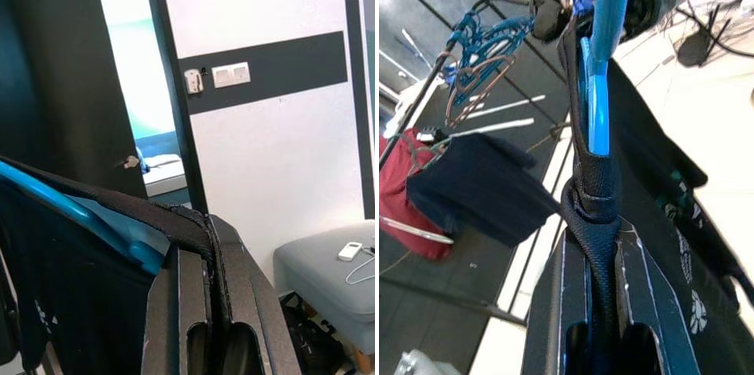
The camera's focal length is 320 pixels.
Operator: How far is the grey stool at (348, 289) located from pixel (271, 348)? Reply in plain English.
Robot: 110.0 cm or so.
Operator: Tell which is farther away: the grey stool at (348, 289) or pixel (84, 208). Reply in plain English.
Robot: The grey stool at (348, 289) is deeper.
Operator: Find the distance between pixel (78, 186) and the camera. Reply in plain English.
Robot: 12.5 cm or so.
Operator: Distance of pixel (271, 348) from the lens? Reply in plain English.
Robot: 6.4 cm or so.
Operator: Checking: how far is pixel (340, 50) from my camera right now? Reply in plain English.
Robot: Roughly 133.6 cm.
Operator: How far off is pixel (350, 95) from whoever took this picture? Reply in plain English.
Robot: About 138.8 cm from the camera.
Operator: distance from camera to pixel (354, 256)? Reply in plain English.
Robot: The depth is 114.7 cm.
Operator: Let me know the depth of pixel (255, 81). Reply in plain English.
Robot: 126.8 cm or so.
